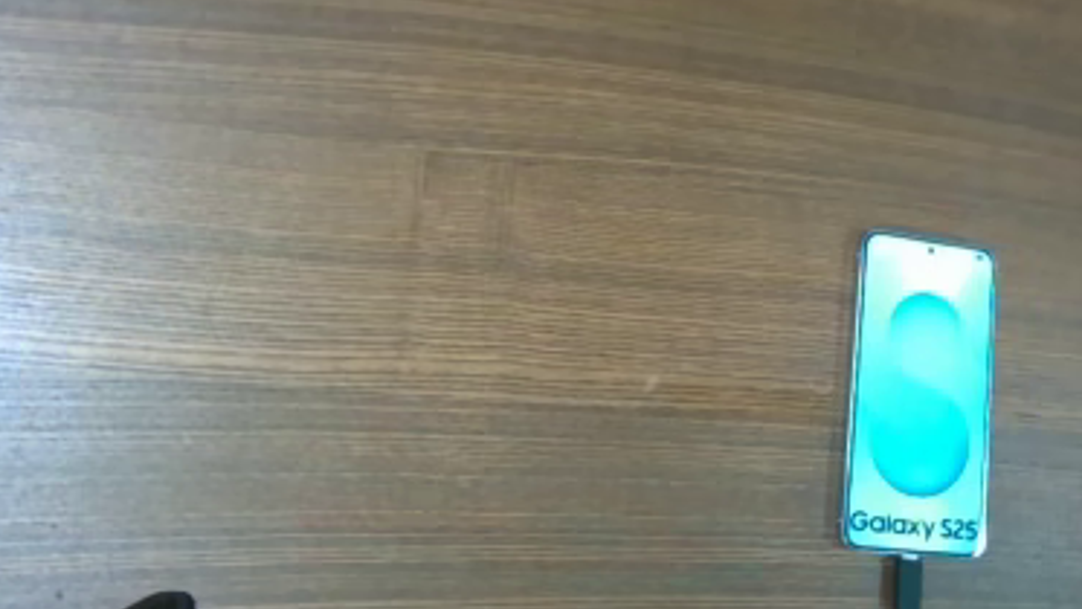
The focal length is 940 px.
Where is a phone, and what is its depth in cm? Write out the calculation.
Pixel: (918, 433)
Opposite edges: (912, 553), (927, 238)
Span in pixels = sqrt((927 - 912)^2 + (553 - 238)^2) = 315 px
Physical span ≈ 14.6 cm
Distance = focal length * physical span / span in pixels = 940 * 14.6 / 315 = 43.6 cm
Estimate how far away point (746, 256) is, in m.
0.431
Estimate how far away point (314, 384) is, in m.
0.374
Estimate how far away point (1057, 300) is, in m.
0.471
